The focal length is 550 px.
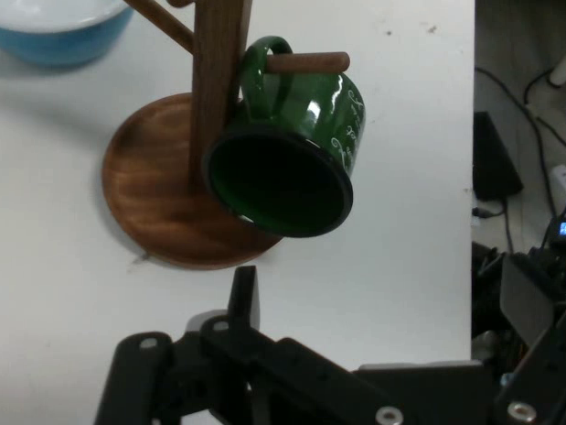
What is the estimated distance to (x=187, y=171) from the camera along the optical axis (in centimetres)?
42.6

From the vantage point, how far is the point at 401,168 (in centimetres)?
47.9

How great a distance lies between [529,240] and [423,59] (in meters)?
0.74

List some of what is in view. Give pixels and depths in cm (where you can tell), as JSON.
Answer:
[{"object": "wooden mug tree", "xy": [218, 84], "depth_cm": 31.3}, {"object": "green mug", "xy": [287, 148]}]

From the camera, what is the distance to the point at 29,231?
1.280 ft

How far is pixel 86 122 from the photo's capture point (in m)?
0.44

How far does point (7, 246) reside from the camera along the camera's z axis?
38.2 cm

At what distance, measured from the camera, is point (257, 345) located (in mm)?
126

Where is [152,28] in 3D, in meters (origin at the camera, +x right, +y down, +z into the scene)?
(-0.116, -0.163, 0.496)

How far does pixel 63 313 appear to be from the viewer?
0.37 meters

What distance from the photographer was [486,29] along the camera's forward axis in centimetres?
143.7

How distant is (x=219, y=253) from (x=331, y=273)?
0.284 feet

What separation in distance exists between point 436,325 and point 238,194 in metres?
0.18

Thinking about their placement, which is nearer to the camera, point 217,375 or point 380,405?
point 380,405

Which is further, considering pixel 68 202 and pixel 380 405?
pixel 68 202

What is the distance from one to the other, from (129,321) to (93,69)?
21.7 centimetres

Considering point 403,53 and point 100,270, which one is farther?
point 403,53

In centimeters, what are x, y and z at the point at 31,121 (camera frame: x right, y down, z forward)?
(-19.2, -7.0, 42.9)
